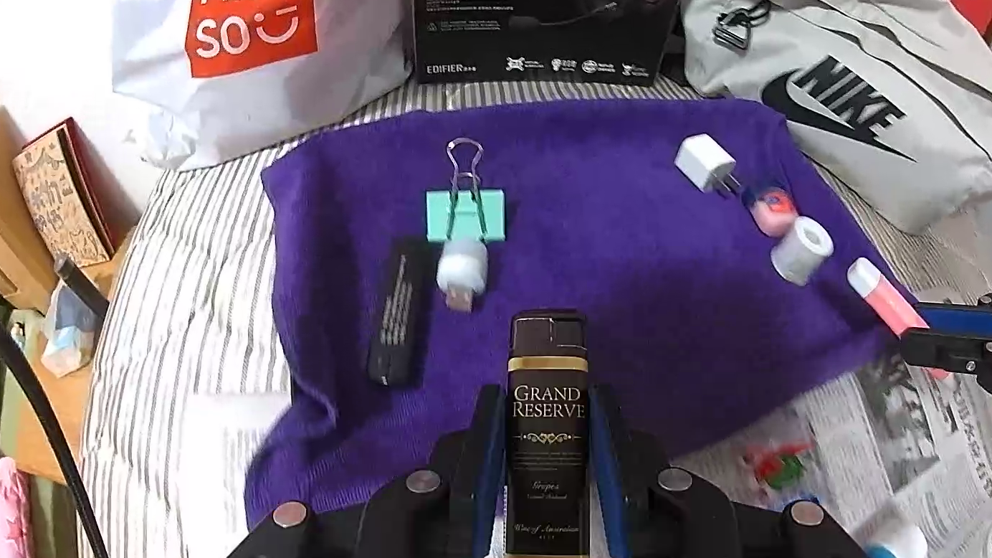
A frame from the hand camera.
Q: how long is the white USB plug @ [463, 267]
Tell me briefly.
A: 1.4 in.
Q: How wide is the white USB plug @ [463, 267] from the gripper's point of view? Answer in a sentence.
A: That'd be about 0.9 in.
